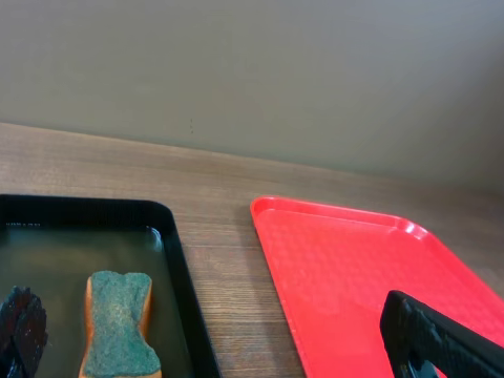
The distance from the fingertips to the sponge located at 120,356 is 16.3 centimetres.
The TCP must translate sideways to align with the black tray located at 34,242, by 17.2 centimetres left.
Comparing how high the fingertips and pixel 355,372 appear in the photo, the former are higher.
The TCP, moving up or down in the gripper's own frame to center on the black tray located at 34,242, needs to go 11.7 centimetres down.
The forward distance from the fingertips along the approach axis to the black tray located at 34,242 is 20.0 centimetres.
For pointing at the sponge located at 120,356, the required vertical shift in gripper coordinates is down.
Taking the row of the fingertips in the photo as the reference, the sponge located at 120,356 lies below it.
